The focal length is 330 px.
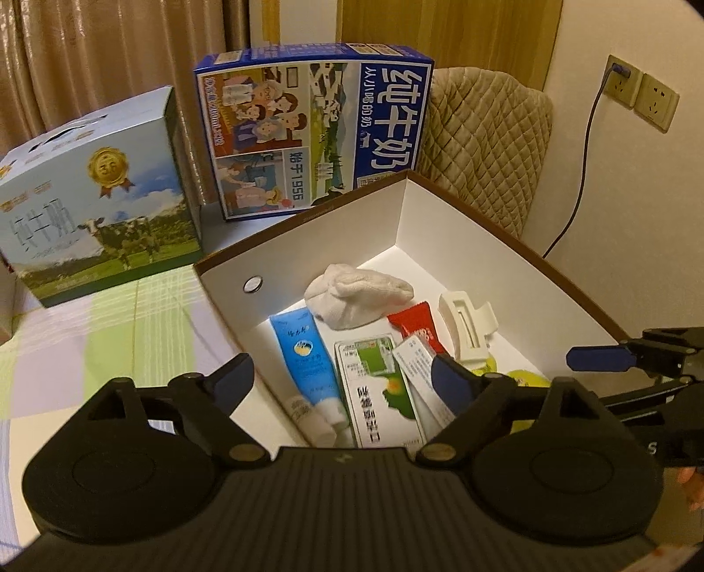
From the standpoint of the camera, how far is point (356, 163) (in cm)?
41.0

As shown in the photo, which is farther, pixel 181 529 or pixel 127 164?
pixel 127 164

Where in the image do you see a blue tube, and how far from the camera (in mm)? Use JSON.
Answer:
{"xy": [304, 357], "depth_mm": 301}

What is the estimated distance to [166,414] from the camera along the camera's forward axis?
0.083m

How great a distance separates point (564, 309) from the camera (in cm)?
24.9

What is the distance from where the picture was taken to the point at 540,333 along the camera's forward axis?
28.4 centimetres

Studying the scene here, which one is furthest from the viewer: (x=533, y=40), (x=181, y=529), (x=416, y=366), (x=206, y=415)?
(x=533, y=40)

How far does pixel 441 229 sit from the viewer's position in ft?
1.112

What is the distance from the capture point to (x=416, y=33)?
1.255 ft

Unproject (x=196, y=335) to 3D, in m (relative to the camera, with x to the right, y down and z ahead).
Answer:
(-0.157, 0.061, 0.321)

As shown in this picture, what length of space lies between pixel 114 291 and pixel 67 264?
0.077 metres

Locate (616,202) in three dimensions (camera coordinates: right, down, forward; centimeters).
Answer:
(56.1, -15.6, 48.9)

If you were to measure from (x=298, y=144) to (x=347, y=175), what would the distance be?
0.268 ft

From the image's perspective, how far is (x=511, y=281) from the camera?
0.957 ft

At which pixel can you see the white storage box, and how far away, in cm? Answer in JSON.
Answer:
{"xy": [400, 219], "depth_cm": 38.5}

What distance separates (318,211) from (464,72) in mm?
376

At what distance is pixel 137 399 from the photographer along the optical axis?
0.074 m

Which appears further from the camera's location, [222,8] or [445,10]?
[222,8]

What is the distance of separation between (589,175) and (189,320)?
0.770 metres
